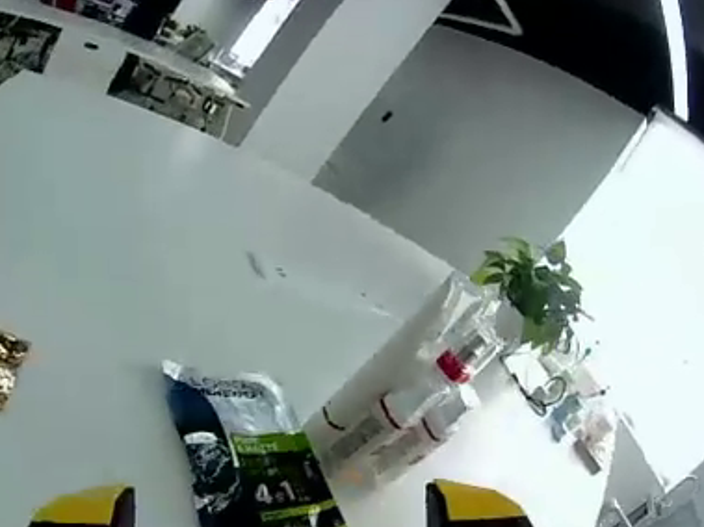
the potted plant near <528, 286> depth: 1.066 meters
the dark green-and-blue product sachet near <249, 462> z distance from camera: 0.244 meters
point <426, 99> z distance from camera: 3.306 meters
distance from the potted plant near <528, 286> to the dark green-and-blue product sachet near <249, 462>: 1.013 meters
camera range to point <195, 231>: 0.474 meters
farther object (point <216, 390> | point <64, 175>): point <64, 175>
